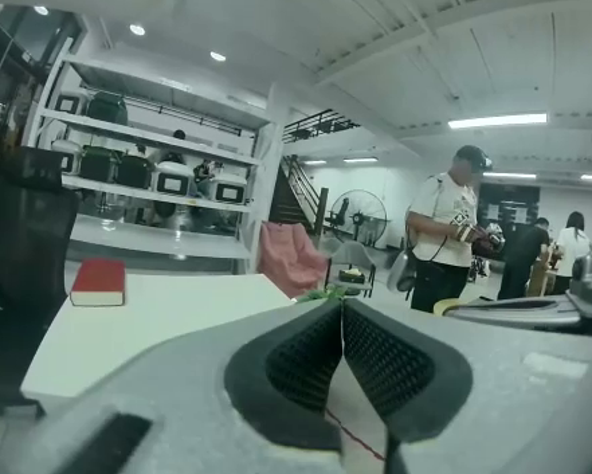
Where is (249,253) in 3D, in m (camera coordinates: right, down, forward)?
(-0.441, 0.155, 1.962)

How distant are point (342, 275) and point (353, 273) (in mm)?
111

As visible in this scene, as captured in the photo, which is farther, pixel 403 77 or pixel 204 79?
pixel 204 79

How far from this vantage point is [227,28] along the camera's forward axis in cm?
159.6

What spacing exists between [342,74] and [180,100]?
1.764 meters

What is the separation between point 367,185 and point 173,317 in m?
5.481

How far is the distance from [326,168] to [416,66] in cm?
502.5

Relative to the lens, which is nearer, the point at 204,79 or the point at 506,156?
the point at 506,156

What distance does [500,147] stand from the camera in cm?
247.3

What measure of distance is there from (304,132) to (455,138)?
17.127 ft

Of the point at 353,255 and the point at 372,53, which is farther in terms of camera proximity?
the point at 353,255

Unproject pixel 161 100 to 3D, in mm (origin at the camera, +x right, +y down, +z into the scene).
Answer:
(-1361, -1215, 1573)

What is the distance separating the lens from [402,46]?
3.747ft

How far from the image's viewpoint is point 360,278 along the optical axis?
6.401ft

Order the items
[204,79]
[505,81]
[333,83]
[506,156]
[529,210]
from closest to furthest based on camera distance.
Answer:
[505,81]
[333,83]
[506,156]
[529,210]
[204,79]

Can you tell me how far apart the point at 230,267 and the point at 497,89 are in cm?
392.5

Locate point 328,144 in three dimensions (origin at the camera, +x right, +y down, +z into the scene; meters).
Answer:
(0.842, -2.594, 5.254)

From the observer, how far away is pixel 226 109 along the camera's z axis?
1600mm

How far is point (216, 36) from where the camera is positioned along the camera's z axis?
1.606 m

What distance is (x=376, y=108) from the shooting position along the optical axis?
273.2 centimetres

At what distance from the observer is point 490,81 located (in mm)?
1167

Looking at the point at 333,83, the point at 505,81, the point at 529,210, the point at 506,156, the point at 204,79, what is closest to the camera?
the point at 505,81

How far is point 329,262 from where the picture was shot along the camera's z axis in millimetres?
2159
